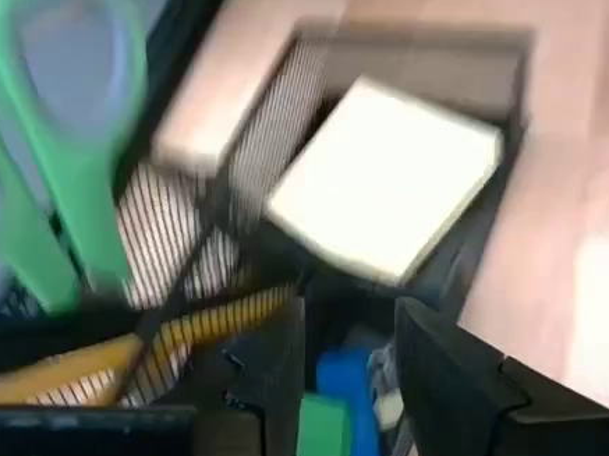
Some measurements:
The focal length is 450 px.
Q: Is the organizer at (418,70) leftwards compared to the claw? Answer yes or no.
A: no
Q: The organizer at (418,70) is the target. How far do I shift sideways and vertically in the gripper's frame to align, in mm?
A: right 43 mm, up 59 mm
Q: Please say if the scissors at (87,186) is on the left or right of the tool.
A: left
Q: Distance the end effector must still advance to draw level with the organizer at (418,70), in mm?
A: 138 mm
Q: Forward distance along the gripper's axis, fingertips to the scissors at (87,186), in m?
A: 0.026 m
